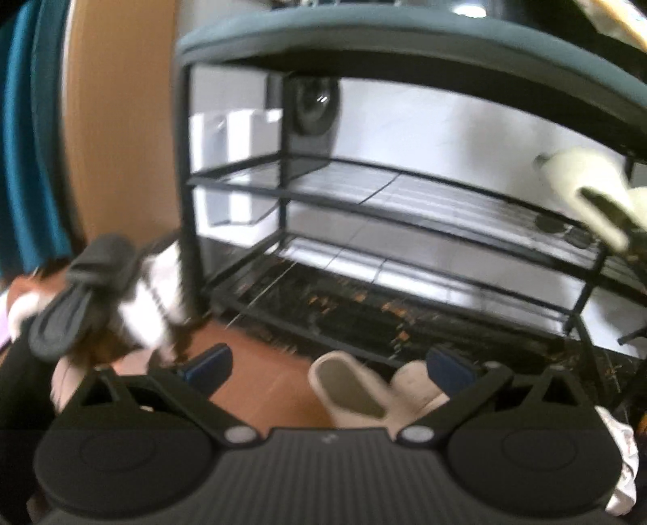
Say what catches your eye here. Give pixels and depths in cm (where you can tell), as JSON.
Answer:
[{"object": "teal curtain", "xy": [24, 141]}, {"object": "black slipper", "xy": [80, 294], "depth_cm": 33.4}, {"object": "white furry shoe", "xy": [157, 299], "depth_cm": 40.5}, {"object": "wire shelves", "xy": [404, 209]}]

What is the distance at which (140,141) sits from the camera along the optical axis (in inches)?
23.52

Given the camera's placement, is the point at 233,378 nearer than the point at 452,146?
Yes

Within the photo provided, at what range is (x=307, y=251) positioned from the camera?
761 millimetres

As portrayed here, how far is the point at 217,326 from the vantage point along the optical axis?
50.0 cm

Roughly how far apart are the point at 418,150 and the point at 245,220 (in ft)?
3.578

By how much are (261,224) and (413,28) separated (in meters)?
0.762

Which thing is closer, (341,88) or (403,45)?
(403,45)

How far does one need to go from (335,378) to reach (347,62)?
1.453ft

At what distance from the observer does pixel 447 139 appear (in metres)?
1.383

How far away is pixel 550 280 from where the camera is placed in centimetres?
74.5

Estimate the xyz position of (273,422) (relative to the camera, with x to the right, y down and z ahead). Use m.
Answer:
(-0.071, 0.194, 0.356)

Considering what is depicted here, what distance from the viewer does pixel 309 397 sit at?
0.395m

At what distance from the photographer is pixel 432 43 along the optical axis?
0.199m

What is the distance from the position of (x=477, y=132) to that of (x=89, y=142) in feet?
5.315

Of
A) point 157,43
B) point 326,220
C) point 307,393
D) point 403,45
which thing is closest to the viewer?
point 403,45

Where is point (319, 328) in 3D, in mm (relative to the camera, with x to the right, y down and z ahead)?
(-14, 94, 521)

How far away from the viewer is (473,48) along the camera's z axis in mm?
186
